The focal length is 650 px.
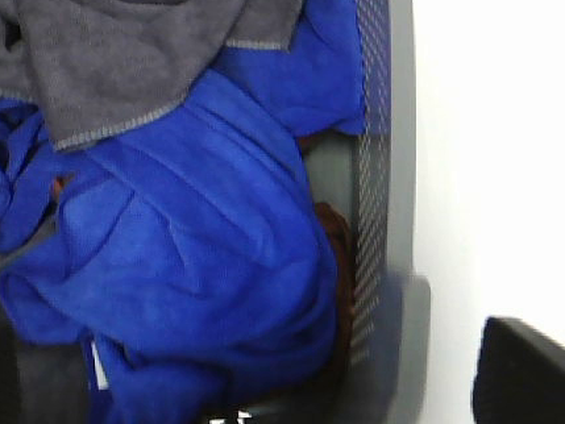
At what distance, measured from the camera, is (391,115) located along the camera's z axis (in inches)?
11.31

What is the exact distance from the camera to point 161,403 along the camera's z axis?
1.057 feet

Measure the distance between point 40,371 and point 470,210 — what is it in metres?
0.281

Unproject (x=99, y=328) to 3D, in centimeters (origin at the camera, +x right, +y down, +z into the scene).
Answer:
(-9.5, 6.0, 33.5)

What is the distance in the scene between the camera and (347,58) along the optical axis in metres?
0.380

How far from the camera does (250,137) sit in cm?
36.2

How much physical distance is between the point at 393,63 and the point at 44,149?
20.7cm

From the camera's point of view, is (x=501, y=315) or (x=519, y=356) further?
(x=501, y=315)

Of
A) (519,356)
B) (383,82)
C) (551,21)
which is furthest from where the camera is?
(551,21)

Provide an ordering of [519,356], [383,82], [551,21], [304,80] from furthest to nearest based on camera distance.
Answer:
[551,21], [304,80], [383,82], [519,356]

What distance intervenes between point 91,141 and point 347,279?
164 millimetres

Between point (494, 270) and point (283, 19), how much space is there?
207mm

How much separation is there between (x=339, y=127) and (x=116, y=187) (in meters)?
0.135

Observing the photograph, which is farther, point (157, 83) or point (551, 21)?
point (551, 21)

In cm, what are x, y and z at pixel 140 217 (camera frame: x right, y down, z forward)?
(-7.6, 0.3, 34.3)

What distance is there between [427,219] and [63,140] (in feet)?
0.769

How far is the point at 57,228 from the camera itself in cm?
35.8

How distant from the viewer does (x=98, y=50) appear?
1.255 feet

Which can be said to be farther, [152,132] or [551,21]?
[551,21]

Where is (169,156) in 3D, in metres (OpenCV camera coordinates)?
(-0.062, -0.030, 0.349)

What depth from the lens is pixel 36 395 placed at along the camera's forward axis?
0.331m

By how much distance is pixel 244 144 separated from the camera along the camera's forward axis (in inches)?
13.99

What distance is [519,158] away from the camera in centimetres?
44.4
